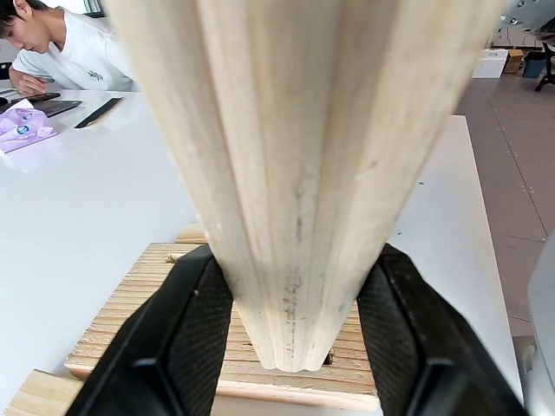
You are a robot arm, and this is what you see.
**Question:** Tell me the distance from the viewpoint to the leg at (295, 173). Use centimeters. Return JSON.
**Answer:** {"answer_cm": 4.8}

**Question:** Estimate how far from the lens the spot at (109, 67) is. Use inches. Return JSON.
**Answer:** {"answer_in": 37.0}

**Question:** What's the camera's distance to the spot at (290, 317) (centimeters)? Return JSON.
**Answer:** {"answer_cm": 8.7}

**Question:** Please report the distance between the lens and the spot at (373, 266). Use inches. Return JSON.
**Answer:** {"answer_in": 2.9}

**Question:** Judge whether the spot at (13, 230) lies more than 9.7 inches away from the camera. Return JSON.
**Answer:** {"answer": true}

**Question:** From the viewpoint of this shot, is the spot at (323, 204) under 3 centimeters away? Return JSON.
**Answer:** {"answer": false}

